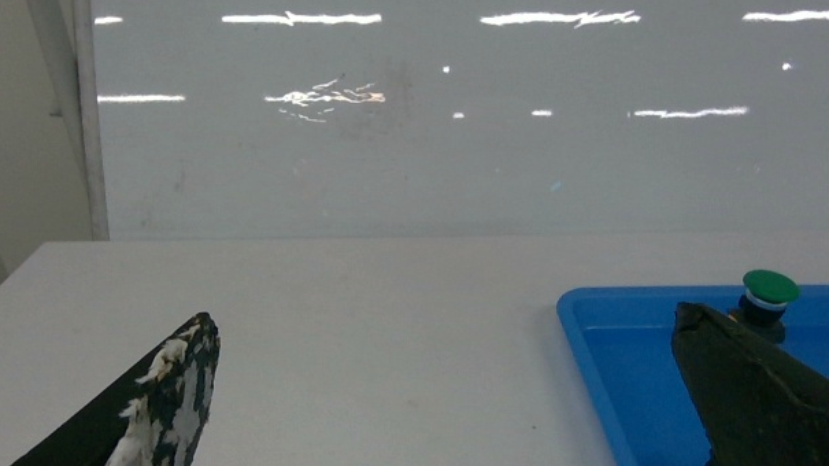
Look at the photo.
Input: If the green button near (770,287) had to be moved to sit on the centre marker, should it go left or right?
Output: left
Input: Sliding the green button near (770,287) straight sideways out of the frame, which way is the longer trip, right or left?
Output: left
